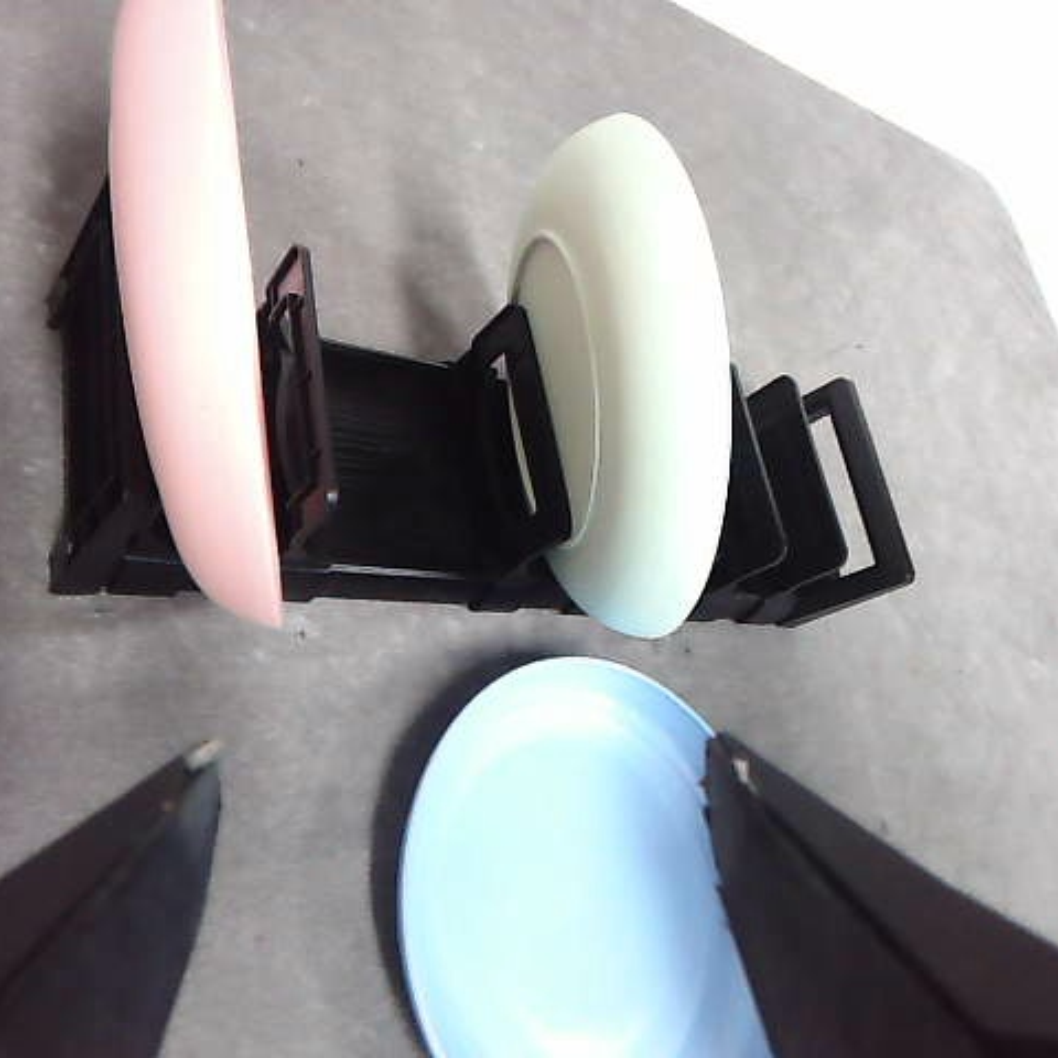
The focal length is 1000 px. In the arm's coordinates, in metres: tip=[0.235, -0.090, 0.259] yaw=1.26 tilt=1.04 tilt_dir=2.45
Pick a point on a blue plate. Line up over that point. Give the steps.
Blue plate: pixel (563, 920)
Where the gripper would land: (33, 1009)
Error right in the picture ≈ 0.195 m
Error up in the picture ≈ 0.045 m
Picture right, in the arm's axes = (cos(yaw), sin(yaw)) = (cos(1.26), sin(1.26)) = (0.306, 0.952)
Picture up, in the arm's axes = (-sin(yaw), cos(yaw)) = (-0.952, 0.306)
Move = error right × picture right + error up × picture up = 0.195 × (0.306, 0.952) + 0.045 × (-0.952, 0.306) = (0.017, 0.199) m
Target = tip + move = (0.235, -0.090) + (0.017, 0.199) = (0.252, 0.109) m
Distance to move = √(0.017² + 0.199²) = 0.200 m
Already lined up (within 0.02 m)? 0.200 ≥ 0.02, so no
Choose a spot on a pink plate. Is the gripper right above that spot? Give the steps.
Pink plate: pixel (175, 170)
Where the gripper would land: (33, 1009)
Error right in the picture ≈ -0.042 m (measured parallel to the ground, though from here the point appears right of the landing spot)
Error up in the picture ≈ 0.146 m
Picture right, in the arm's axes = (cos(yaw), sin(yaw)) = (cos(1.26), sin(1.26)) = (0.306, 0.952)
Picture up, in the arm's axes = (-sin(yaw), cos(yaw)) = (-0.952, 0.306)
Move = error right × picture right + error up × picture up = -0.042 × (0.306, 0.952) + 0.146 × (-0.952, 0.306) = (-0.152, 0.005) m
Target = tip + move = (0.235, -0.090) + (-0.152, 0.005) = (0.083, -0.085) m
Distance to move = √((-0.152)² + 0.005²) = 0.152 m
Lined up (within 0.02 m)? 0.152 ≥ 0.02, so no
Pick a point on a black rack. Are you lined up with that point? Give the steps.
Black rack: pixel (406, 501)
Where the gripper would land: (33, 1009)
Error right in the picture ≈ 0.105 m
Error up in the picture ≈ 0.205 m
Picture right, in the arm's axes = (cos(yaw), sin(yaw)) = (cos(1.26), sin(1.26)) = (0.306, 0.952)
Picture up, in the arm's axes = (-sin(yaw), cos(yaw)) = (-0.952, 0.306)
Move = error right × picture right + error up × picture up = 0.105 × (0.306, 0.952) + 0.205 × (-0.952, 0.306) = (-0.163, 0.163) m
Target = tip + move = (0.235, -0.090) + (-0.163, 0.163) = (0.072, 0.073) m
Distance to move = √((-0.163)² + 0.163²) = 0.231 m
Lined up (within 0.02 m)? 0.231 ≥ 0.02, so no
